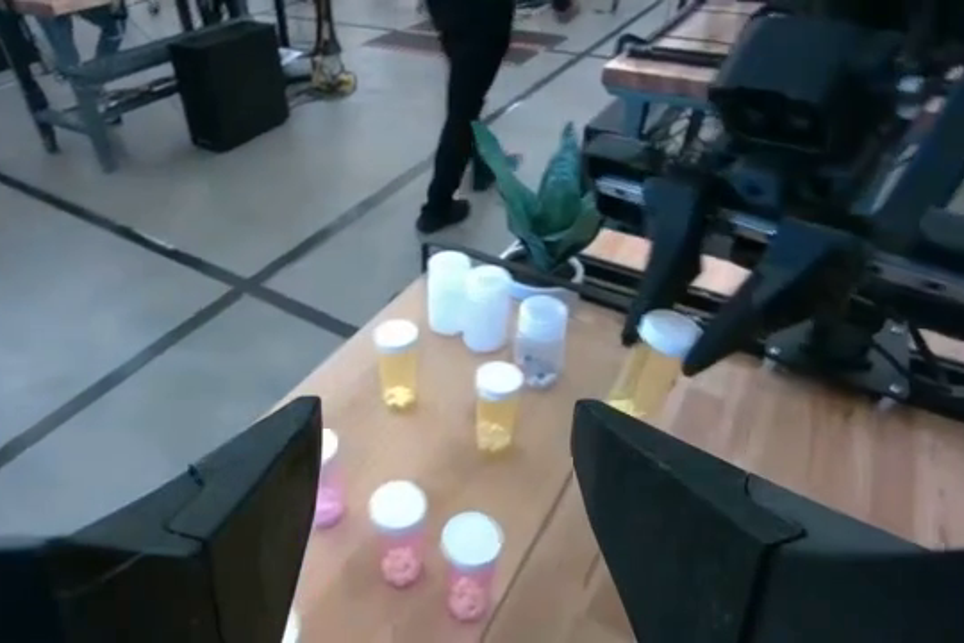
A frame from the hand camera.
How far must the arm move sideways so the gripper is aligned with the yellow bottle seen at (670, 329)?
right 10.8 cm
How far must the arm move sideways so the gripper is aligned with the cap seen at (395, 499)?
left 1.5 cm
What's the forward offset of the cap seen at (395, 499) from the fingertips along the tool axis?
13.5 cm
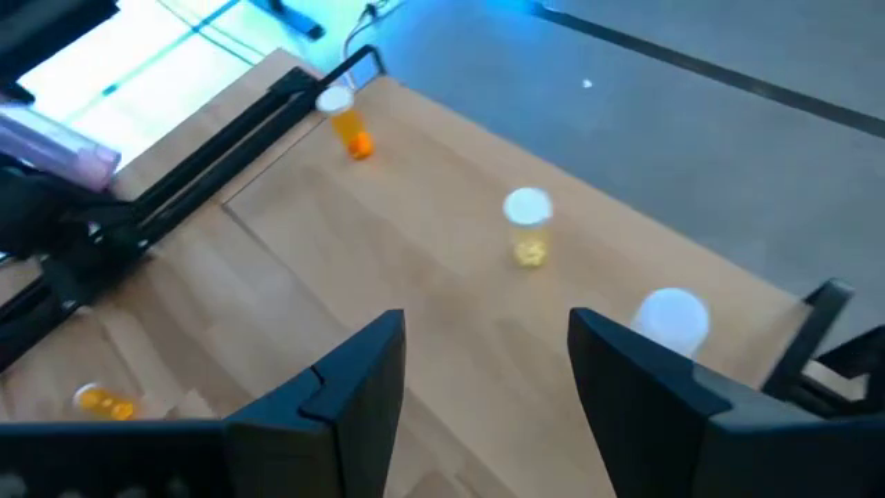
How far must the arm move sideways so the gripper is aligned with the yellow bottle seen at (336, 98)?
left 10.1 cm
How far must the arm move sideways so the gripper is aligned with the placed bottle seen at (671, 320)?
right 9.7 cm
What's the forward offset of the yellow bottle seen at (336, 98) from the fingertips along the tool axis?
27.2 cm
